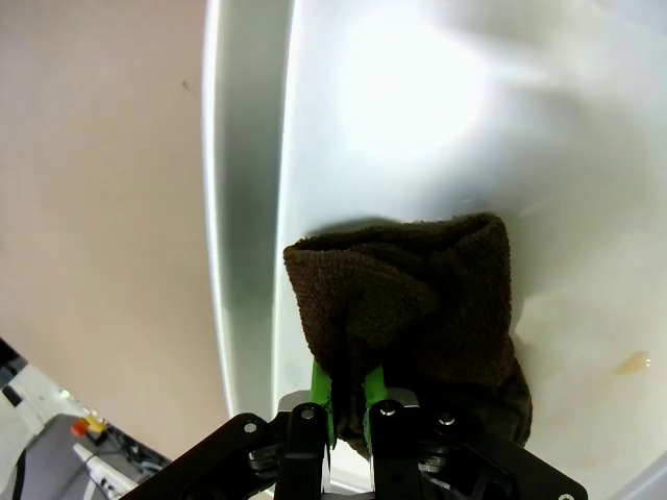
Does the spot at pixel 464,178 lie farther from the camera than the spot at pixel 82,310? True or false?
false
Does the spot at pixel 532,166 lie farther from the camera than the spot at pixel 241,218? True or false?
false
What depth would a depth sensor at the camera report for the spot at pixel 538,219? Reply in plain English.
About 11.8 centimeters.
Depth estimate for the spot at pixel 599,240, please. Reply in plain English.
Around 11.3 centimeters.
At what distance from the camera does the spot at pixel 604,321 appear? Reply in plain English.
The spot at pixel 604,321 sits about 12.6 centimeters away.
